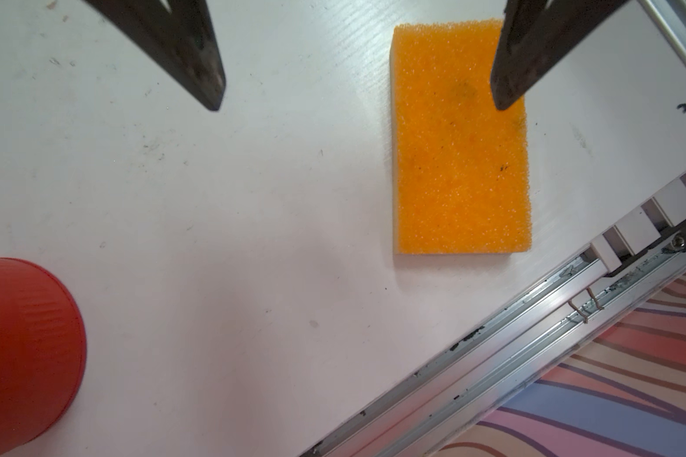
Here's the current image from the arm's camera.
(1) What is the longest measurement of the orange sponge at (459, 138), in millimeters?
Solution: ~115 millimetres
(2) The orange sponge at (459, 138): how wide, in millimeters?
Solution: ~69 millimetres
